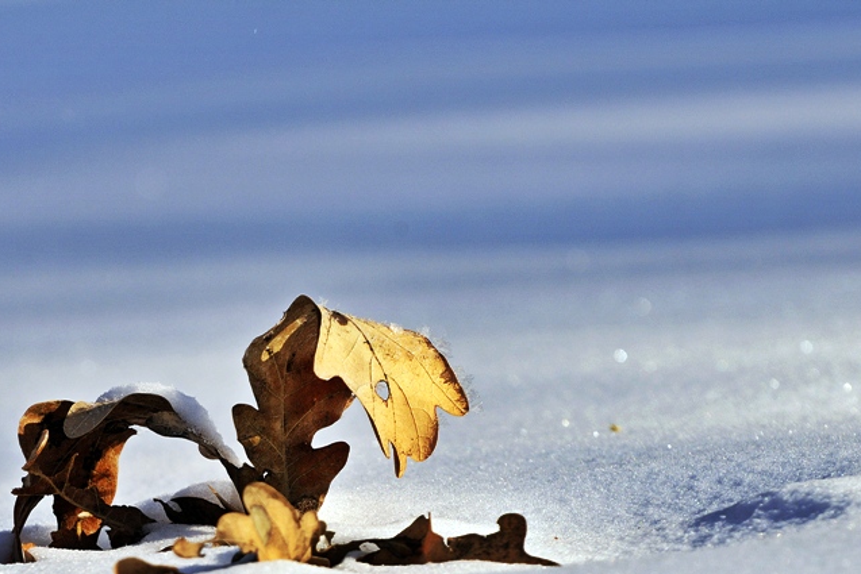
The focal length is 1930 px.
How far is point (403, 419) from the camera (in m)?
0.618
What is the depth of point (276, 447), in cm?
63.2
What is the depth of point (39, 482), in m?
0.636
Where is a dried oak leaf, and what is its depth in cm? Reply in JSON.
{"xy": [292, 409], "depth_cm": 63.0}
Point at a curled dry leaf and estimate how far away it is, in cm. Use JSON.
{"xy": [92, 463], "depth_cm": 65.9}
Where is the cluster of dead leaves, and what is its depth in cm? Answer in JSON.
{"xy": [275, 450], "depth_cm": 63.2}
